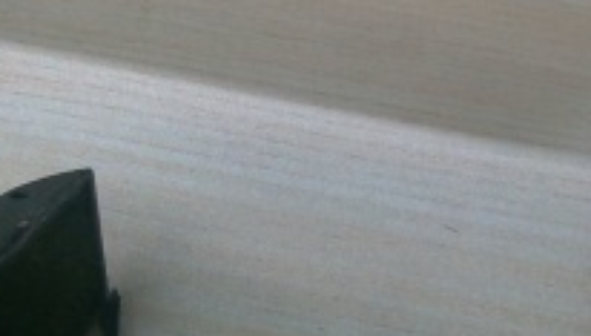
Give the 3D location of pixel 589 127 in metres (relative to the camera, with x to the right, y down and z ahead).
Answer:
(0.053, -0.007, 0.110)

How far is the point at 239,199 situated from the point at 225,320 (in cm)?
2.0

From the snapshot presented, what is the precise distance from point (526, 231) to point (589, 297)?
0.046 feet

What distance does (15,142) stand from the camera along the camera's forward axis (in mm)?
116

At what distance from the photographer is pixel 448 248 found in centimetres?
10.2

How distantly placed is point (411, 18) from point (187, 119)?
0.048m

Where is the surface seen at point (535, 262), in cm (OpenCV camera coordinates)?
(3.9, 1.5, 10.0)

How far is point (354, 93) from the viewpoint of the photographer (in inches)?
4.55

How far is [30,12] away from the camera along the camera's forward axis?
5.07 inches

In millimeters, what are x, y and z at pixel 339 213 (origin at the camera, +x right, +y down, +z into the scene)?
(8, 8, 105)

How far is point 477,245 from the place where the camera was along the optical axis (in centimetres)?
10.1

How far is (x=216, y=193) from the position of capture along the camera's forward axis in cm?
10.8

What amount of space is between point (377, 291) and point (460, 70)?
0.046 meters

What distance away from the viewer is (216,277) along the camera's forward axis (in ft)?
0.335

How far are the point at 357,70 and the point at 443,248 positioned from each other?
0.124 ft

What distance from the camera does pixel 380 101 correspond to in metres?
0.114

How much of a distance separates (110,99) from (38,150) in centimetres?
1.6

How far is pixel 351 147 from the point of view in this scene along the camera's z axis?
111 millimetres
